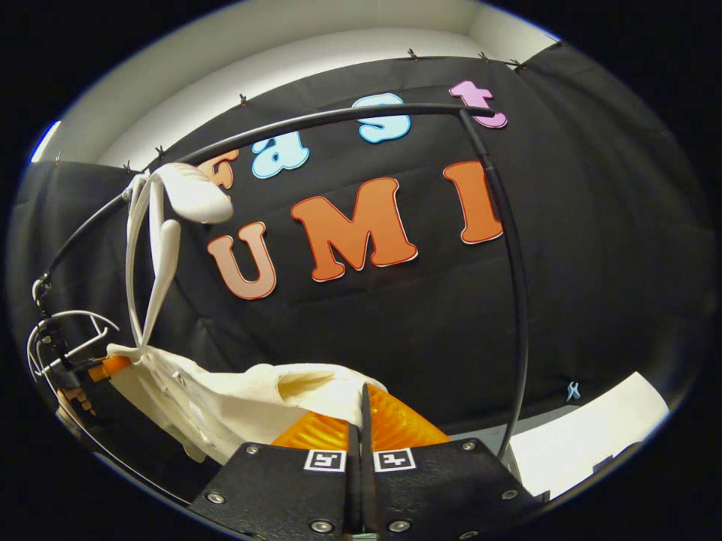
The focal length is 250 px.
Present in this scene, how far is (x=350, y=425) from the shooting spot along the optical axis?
0.089m

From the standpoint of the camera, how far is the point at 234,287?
0.914 m

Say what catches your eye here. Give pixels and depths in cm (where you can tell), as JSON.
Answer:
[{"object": "black rail", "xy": [324, 119], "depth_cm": 21.7}, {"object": "hanger", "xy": [155, 233]}, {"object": "garment", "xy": [226, 402]}]

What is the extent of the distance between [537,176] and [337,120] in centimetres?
85.8

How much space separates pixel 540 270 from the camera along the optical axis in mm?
725

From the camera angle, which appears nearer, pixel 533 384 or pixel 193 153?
pixel 193 153

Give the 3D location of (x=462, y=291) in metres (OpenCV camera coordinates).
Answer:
(0.345, 0.078, 0.765)

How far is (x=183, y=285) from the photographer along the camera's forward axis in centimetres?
98.8

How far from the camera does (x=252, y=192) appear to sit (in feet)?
2.680

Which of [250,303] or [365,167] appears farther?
[250,303]

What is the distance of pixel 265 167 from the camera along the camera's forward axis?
0.802 meters

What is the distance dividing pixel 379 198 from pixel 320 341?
0.641m

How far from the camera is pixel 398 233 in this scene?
75.4cm

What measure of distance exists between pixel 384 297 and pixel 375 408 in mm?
713

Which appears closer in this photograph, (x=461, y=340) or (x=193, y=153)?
(x=193, y=153)

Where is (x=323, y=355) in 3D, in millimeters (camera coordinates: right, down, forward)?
(-152, 397, 921)

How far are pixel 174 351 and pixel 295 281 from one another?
32.48 inches

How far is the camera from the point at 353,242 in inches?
30.89
